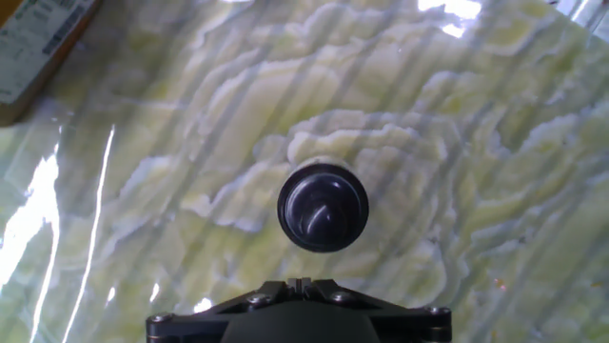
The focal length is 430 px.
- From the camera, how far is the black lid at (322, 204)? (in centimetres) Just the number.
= 27.9
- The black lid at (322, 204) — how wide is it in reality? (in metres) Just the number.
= 0.063
